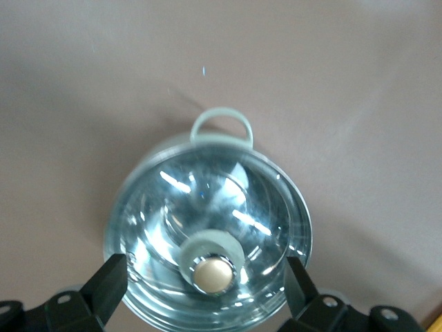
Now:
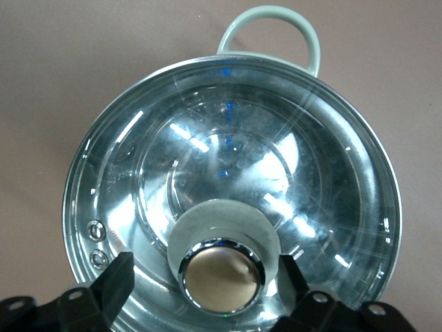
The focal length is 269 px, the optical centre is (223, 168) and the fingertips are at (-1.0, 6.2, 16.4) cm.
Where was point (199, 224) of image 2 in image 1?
[196, 247]
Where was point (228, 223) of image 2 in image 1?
[211, 244]
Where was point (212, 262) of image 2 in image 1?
[207, 268]
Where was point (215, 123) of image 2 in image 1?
[190, 168]
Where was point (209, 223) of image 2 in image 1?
[200, 246]
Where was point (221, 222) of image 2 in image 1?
[207, 245]
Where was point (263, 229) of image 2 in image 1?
[231, 245]
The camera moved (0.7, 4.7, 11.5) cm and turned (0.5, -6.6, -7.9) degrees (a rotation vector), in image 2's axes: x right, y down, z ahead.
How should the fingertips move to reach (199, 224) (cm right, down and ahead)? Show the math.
Same point in image 1: (196, 247)
Lens distortion: small
Corrected for the turn = (196, 247) rotated by (-0.5, 6.6, 7.9) degrees = (216, 247)
Disparity in y = 247 - 224 = 23 px
Pixels from centre = 247 - 168 = 79 px
Depth = (focal length * move down - pixels from centre * move ahead) / disparity = (269 * 4.7 - 79 * 11.5) / 23 = (1264.3 - 908.5) / 23 = 355.8 / 23 = 15.5 cm
Right of the camera = (x - centre x) * depth / focal length = (199 - 223) * 15.5 / 269 = -1.4 cm
Down from the camera = (y - centre y) * depth / focal length = (224 - 168) * 15.5 / 269 = 3.2 cm
Offset = (right, down, depth) - fingertips = (-1.4, 3.2, 15.5) - (-1.0, 6.2, 16.4) = (-0.4, -3.0, -0.9) cm
Between the fingers? no
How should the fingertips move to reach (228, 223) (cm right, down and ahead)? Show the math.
Same point in image 1: (211, 244)
Lens distortion: small
Corrected for the turn = (211, 244) rotated by (-0.5, 6.6, 7.9) degrees = (231, 246)
Disparity in y = 246 - 223 = 23 px
Pixels from centre = 246 - 168 = 78 px
Depth = (focal length * move down - pixels from centre * move ahead) / disparity = (269 * 4.7 - 78 * 11.5) / 23 = (1264.3 - 897) / 23 = 367.3 / 23 = 16.0 cm
Right of the camera = (x - centre x) * depth / focal length = (228 - 223) * 16.0 / 269 = 0.3 cm
Down from the camera = (y - centre y) * depth / focal length = (223 - 168) * 16.0 / 269 = 3.3 cm
Offset = (right, down, depth) - fingertips = (0.3, 3.3, 16.0) - (-1.0, 6.2, 16.4) = (1.3, -2.9, -0.4) cm
Between the fingers? no
